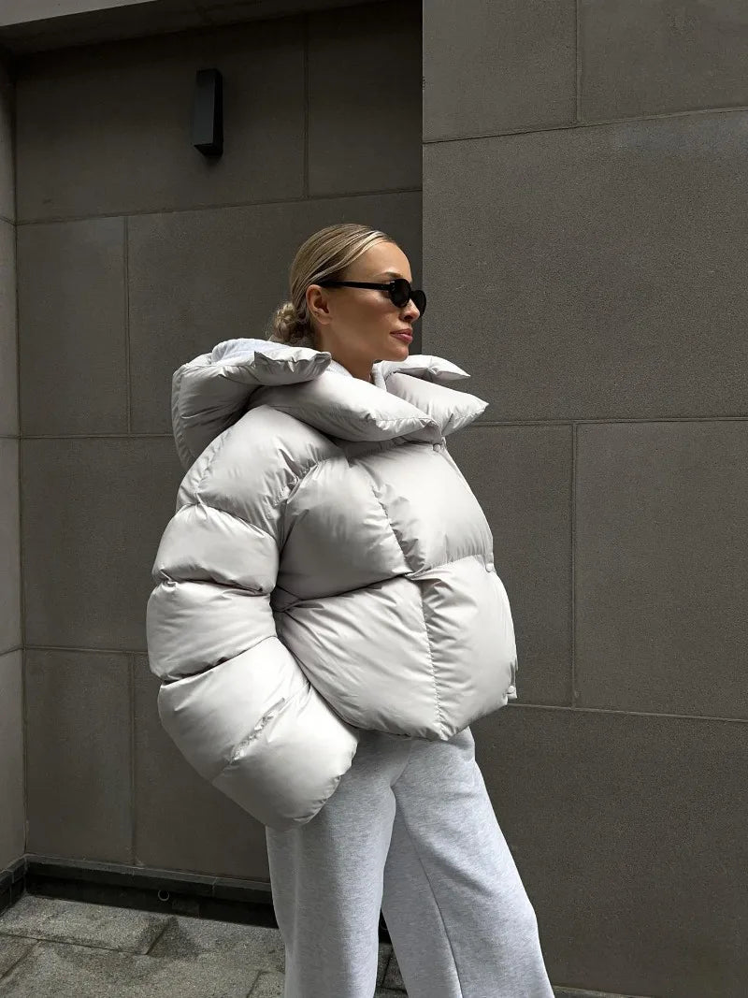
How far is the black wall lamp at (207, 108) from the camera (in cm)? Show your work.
Endpoints: (208, 68), (208, 159)
Actual size ≈ 31.1 cm
Size in pixels = 159 − 68 = 91 px
Focal length ≈ 790 px
Depth = focal length × actual size ÷ size in pixels = 790 × 31.1 ÷ 91 = 270.0 cm
